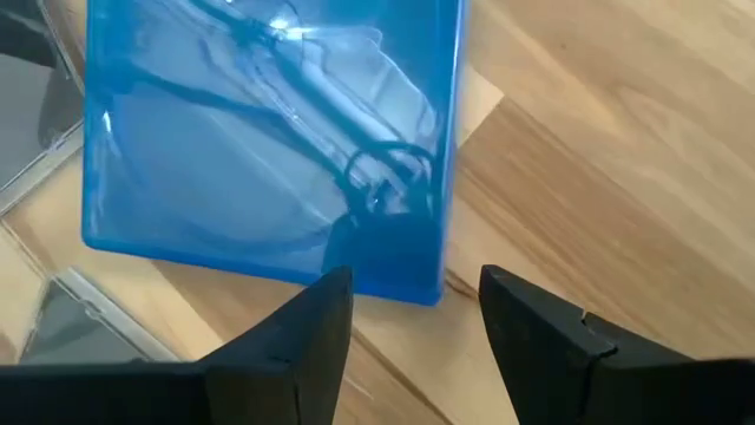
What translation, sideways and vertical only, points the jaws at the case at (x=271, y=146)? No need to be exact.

2 inches left, then 1 inch up

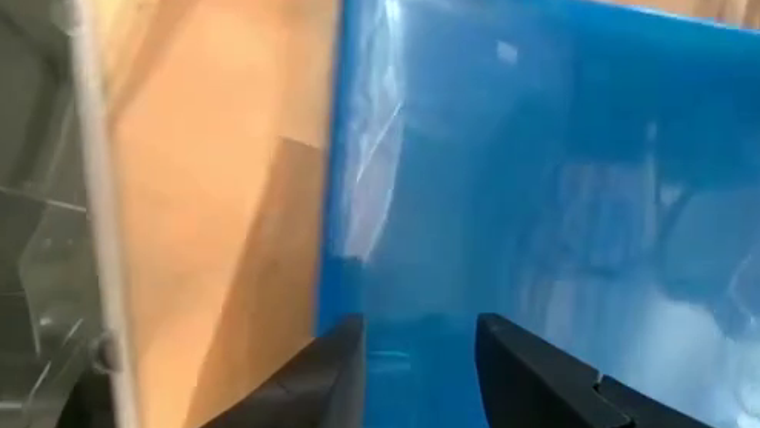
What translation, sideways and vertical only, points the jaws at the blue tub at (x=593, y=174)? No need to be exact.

2 inches right, then 1 inch up

